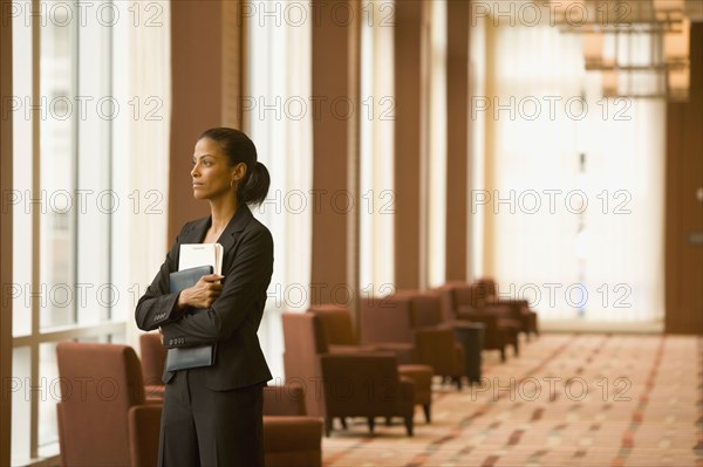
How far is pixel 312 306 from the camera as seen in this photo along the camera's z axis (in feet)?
56.3

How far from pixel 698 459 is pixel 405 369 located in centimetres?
346

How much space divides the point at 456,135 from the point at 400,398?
47.2 feet

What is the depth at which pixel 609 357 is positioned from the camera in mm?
25808

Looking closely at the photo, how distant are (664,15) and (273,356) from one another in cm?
503

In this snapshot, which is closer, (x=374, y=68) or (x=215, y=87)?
(x=215, y=87)

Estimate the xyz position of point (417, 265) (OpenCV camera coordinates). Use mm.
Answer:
(822, 393, 23672)

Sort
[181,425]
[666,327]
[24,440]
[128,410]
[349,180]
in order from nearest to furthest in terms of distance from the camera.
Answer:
1. [181,425]
2. [128,410]
3. [24,440]
4. [349,180]
5. [666,327]

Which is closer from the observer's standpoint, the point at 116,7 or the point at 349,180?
the point at 116,7

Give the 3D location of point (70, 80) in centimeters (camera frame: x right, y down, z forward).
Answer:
(-187, -102, 1272)

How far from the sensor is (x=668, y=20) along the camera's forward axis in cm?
1849

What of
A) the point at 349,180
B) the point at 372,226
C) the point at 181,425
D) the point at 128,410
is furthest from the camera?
the point at 372,226

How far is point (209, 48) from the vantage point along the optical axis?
41.1ft

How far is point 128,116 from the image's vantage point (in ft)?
42.5

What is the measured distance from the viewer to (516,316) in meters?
27.8

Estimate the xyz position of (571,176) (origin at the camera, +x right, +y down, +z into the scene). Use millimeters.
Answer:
(3760, -983, 32631)

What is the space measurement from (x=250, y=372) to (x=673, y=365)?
19069mm

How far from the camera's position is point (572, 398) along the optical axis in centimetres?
1863

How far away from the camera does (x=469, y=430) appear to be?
601 inches

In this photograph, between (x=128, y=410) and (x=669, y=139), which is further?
(x=669, y=139)

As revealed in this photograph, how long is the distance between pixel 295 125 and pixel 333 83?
582 millimetres

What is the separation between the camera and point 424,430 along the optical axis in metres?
15.2

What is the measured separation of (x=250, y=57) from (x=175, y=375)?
467 inches
